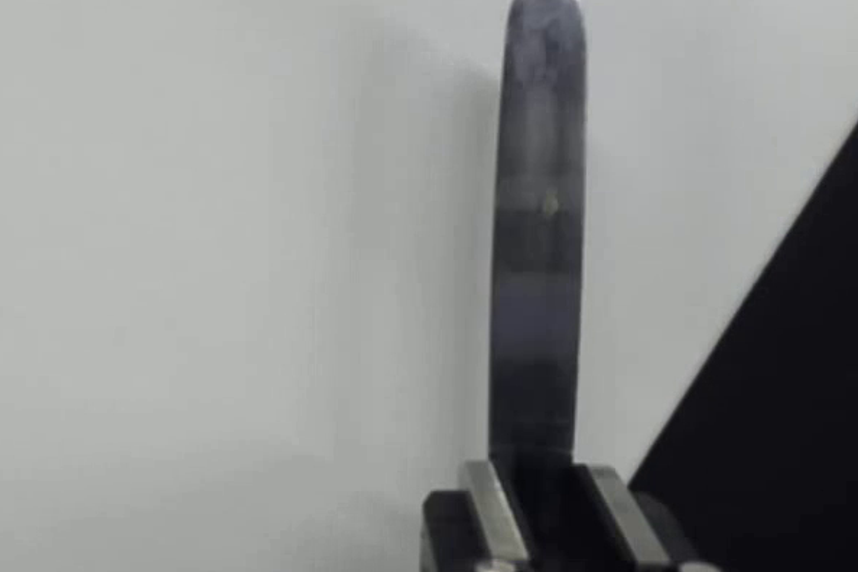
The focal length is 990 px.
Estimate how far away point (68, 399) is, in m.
0.196
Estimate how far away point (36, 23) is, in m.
0.180
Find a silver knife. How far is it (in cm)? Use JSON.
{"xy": [539, 237], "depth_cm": 16.4}
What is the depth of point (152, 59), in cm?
18.1
